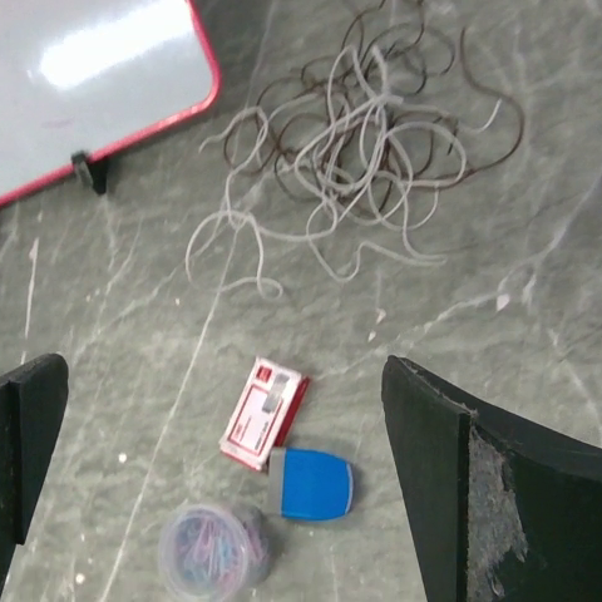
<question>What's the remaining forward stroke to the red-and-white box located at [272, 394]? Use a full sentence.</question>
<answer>Projected onto the approach axis, the distance from the fingertips to the red-and-white box comes to 11.0 cm.</answer>
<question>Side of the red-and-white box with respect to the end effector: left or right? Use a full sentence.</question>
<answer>The lateral correction needed for the red-and-white box is to the right.</answer>
